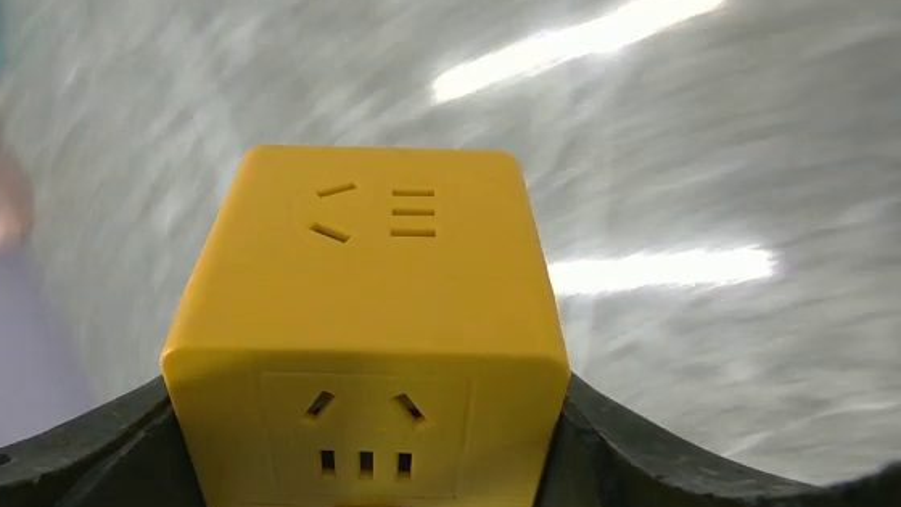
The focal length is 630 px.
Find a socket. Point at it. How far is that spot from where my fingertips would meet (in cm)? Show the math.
Where the fingertips would meet: at (375, 349), depth ≈ 14.9 cm
Socket: at (366, 362), depth ≈ 8.7 cm
Forward = object depth − fingertip depth = 8.7 − 14.9 = -6.2 cm
Right of the fingertips ≈ 0.1 cm
Down from the fingertips ≈ -0.6 cm
Total distance = √(forward² + right² + down²) = √((-6.2)² + 0.1² + (-0.6)²) = 6.2 cm
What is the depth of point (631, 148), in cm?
25.0
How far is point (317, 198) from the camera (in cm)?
11.5
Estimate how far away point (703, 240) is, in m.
0.24
